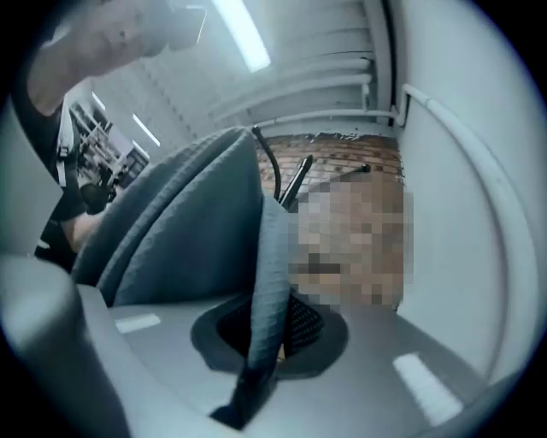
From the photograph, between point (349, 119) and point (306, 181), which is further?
point (349, 119)

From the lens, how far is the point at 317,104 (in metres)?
1.06

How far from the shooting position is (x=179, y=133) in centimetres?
234.9

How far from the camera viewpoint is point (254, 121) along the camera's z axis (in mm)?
1600

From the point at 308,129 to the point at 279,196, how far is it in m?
1.10

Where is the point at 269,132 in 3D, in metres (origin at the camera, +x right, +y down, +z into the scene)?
(-0.056, -0.931, 1.225)

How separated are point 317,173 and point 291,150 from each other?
1.170 ft

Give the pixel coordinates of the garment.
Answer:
(261, 275)

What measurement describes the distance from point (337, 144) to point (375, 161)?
0.30 m

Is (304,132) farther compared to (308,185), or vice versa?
(304,132)

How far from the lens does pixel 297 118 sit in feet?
3.08

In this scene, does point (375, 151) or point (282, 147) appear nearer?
point (375, 151)

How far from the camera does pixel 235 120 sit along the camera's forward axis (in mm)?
1477

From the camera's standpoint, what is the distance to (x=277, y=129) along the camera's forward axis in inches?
47.28

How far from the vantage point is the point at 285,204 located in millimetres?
291

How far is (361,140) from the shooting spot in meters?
0.72

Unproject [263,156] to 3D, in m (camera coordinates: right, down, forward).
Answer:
(-0.095, -0.524, 1.022)

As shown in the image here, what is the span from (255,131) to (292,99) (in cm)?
141.1
